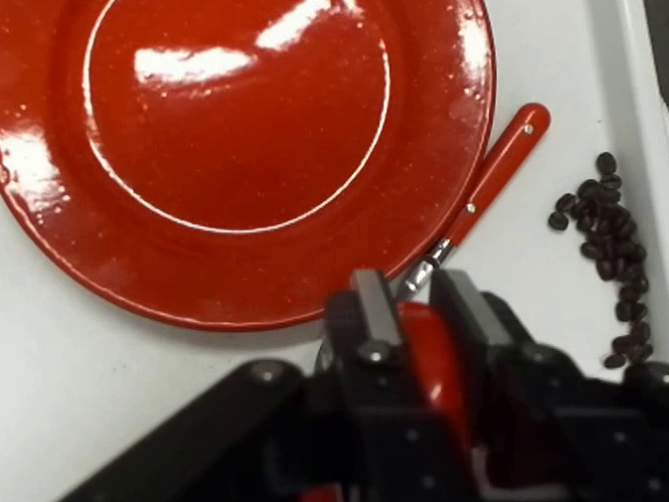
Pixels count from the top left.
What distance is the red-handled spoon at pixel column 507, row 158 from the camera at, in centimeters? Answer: 38.8
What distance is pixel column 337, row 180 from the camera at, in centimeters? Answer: 37.9
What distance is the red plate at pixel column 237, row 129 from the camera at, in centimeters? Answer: 37.8
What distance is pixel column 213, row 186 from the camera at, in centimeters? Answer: 37.3
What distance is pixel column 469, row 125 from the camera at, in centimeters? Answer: 37.5
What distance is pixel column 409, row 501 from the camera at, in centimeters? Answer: 8.9
